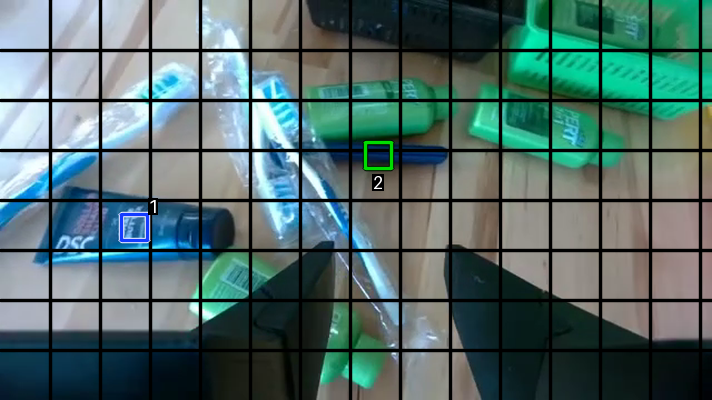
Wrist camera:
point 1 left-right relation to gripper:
Left
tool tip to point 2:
0.127 m
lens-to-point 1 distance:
0.188 m
